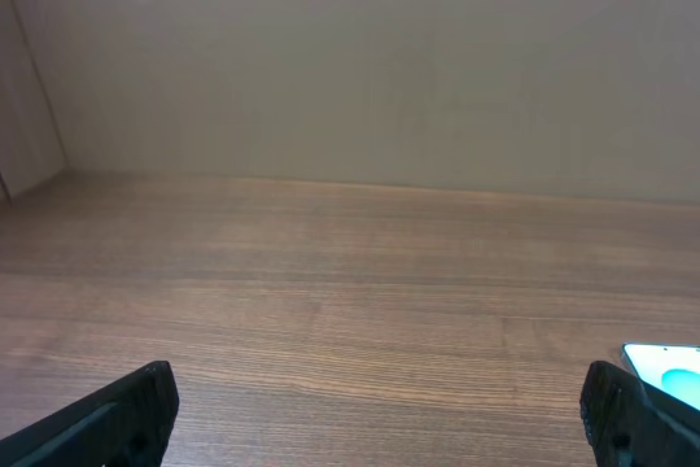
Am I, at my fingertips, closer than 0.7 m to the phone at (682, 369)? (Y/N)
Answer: Y
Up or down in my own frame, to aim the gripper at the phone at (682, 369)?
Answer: down
